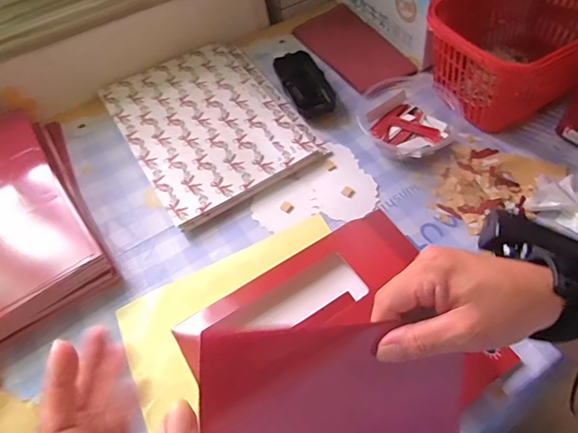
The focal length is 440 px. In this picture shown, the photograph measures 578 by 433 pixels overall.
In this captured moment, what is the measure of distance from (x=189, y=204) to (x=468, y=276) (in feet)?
1.022

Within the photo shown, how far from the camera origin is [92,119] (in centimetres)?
59.9

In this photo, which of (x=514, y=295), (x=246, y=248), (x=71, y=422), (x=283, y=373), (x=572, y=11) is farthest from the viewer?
(x=572, y=11)

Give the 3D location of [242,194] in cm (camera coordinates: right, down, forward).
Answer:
(-4.9, -2.3, 48.6)

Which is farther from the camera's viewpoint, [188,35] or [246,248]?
[188,35]

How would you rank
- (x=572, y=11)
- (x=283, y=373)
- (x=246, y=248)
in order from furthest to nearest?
(x=572, y=11) → (x=246, y=248) → (x=283, y=373)

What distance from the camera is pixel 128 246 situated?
0.480 metres

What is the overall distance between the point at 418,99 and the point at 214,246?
1.011ft

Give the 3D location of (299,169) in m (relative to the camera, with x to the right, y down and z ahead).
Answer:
(0.013, -0.054, 0.505)

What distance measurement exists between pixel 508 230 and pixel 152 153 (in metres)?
0.394

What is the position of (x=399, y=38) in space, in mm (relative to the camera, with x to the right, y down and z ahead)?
(150, -240, 582)

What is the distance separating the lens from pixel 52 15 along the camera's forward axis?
54.2 cm

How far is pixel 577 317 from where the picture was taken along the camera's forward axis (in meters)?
0.256

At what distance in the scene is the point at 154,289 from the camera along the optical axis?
0.445m

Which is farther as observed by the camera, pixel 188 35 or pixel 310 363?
pixel 188 35

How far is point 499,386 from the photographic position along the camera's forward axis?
352 millimetres

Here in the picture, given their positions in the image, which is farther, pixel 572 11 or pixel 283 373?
pixel 572 11

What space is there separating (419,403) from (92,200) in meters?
0.408

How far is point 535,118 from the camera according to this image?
51.1 centimetres

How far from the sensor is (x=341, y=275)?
0.419 metres

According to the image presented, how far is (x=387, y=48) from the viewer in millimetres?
603

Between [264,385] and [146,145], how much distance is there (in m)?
0.352

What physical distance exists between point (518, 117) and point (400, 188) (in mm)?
162
